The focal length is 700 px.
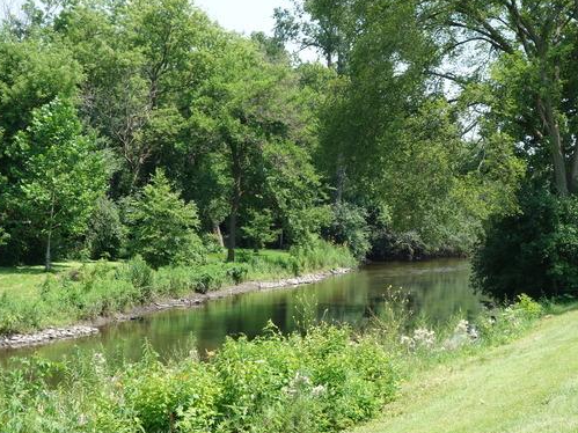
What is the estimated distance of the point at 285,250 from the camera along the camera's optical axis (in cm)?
5337

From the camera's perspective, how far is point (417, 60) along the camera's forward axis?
22.9 metres

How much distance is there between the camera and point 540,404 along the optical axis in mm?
7760

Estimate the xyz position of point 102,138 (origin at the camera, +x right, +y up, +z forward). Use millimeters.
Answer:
(-10565, 4436, 40167)

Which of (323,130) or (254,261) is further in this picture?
(254,261)

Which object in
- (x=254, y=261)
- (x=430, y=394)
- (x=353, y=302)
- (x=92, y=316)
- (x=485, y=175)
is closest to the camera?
(x=430, y=394)

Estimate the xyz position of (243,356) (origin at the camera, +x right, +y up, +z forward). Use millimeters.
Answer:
(-598, -1853, 9324)

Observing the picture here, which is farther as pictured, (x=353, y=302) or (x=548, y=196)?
(x=353, y=302)

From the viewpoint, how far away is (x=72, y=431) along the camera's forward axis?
7749 mm

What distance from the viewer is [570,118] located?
26392 mm

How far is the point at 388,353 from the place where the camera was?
1240 cm

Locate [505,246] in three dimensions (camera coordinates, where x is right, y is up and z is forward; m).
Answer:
(7.40, -1.01, 23.62)

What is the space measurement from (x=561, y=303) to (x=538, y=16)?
433 inches

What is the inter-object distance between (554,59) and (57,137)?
2292 centimetres

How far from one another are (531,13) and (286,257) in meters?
24.4

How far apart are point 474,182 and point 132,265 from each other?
1645 cm

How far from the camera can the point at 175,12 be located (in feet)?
151

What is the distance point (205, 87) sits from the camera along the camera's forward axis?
45.5 metres

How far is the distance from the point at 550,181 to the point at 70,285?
18.9 meters

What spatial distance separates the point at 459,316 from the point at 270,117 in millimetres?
26122

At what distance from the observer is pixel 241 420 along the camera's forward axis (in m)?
8.68

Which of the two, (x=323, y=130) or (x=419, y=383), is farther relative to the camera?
(x=323, y=130)

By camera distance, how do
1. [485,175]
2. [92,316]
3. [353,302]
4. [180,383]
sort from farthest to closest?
[353,302], [92,316], [485,175], [180,383]
